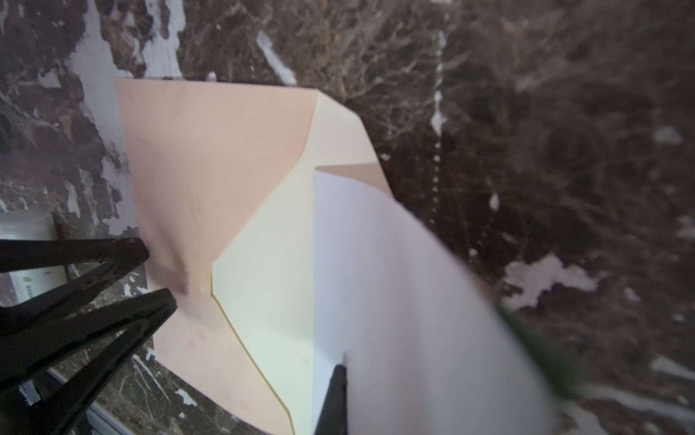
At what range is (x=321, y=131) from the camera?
8.2cm

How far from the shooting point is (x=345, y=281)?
0.090 metres

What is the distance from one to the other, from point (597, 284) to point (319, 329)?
0.090m

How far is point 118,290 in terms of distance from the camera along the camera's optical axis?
0.167 meters

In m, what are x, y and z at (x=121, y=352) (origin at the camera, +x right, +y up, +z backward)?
(-0.099, -0.055, -0.107)

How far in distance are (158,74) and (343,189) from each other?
97 millimetres

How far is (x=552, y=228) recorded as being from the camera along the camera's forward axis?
65mm

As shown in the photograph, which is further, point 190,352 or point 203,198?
point 190,352

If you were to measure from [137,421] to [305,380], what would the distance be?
0.702 feet

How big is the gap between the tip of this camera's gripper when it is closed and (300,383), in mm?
36

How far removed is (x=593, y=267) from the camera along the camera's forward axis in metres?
0.063

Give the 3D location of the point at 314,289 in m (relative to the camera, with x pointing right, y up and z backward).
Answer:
(-0.012, -0.027, -0.097)

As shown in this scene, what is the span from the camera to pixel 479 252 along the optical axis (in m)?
0.073

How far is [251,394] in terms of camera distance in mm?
134

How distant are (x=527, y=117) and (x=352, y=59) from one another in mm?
50

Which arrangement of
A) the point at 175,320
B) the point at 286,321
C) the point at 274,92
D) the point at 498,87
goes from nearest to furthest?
the point at 498,87, the point at 274,92, the point at 286,321, the point at 175,320

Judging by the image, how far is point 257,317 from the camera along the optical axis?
4.53 inches

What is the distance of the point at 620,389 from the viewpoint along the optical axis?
0.221 ft

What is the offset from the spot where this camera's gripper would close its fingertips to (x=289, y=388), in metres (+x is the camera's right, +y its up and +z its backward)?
(-0.026, -0.027, -0.024)

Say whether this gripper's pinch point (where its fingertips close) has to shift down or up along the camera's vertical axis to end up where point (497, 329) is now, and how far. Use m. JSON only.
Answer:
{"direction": "up", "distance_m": 0.018}

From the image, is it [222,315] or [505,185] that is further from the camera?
[222,315]

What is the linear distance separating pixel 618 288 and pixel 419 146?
61 mm

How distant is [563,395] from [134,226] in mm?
206

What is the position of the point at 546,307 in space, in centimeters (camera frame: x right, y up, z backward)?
(5.8, -2.4, -7.0)

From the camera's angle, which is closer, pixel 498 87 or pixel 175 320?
pixel 498 87

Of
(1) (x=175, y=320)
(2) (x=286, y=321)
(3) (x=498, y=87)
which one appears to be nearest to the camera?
(3) (x=498, y=87)

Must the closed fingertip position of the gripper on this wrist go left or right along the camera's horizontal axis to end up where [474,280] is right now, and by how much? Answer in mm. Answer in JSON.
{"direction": "right", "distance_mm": 41}
